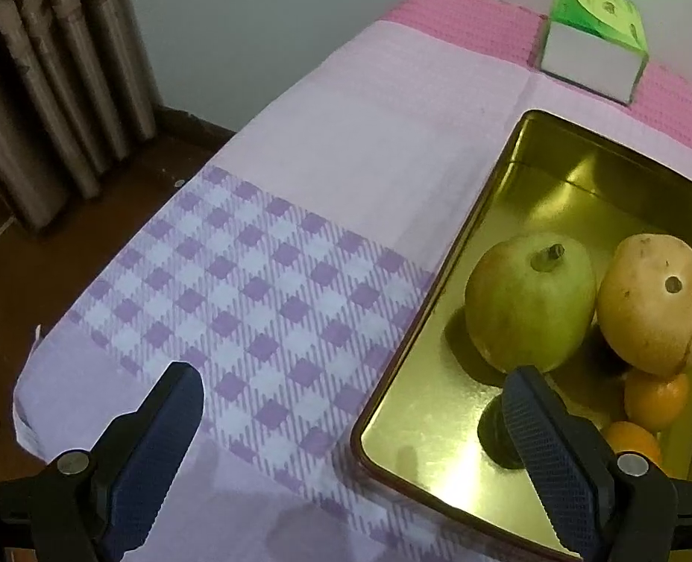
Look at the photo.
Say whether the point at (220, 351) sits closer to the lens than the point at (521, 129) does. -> Yes.
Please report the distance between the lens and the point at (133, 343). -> 22.8 cm.
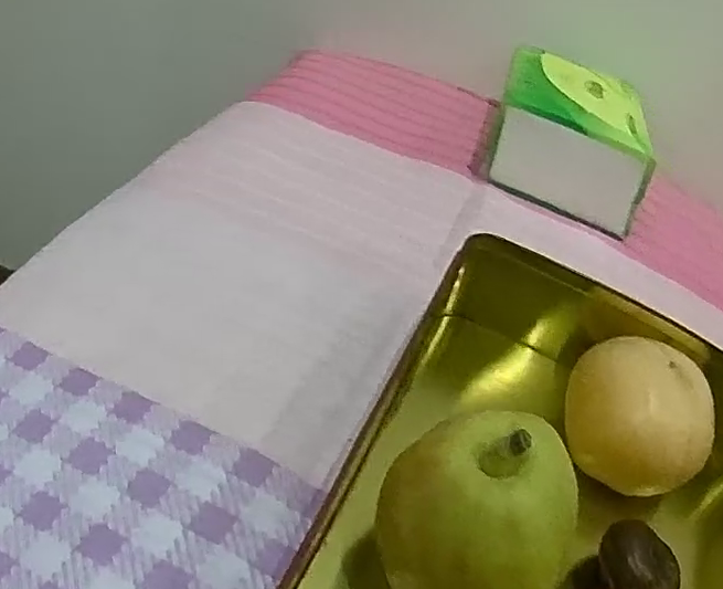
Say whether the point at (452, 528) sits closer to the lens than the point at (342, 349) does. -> Yes.
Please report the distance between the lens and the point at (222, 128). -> 41.2 cm.
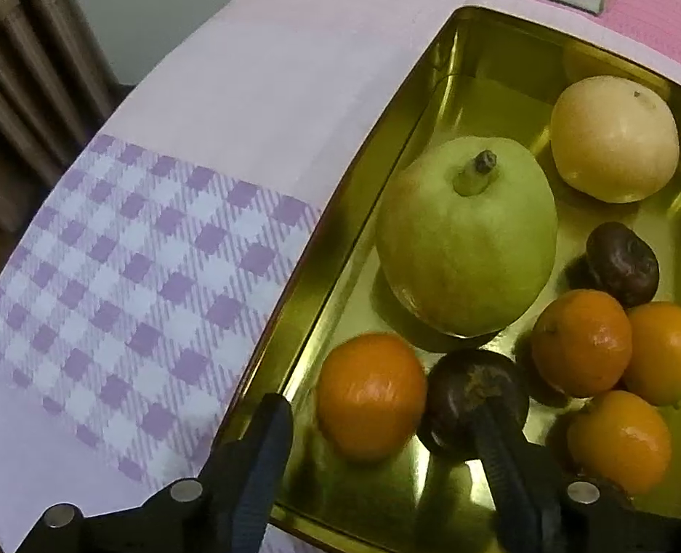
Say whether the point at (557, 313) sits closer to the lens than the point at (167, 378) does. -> Yes.
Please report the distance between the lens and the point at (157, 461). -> 15.4 cm.
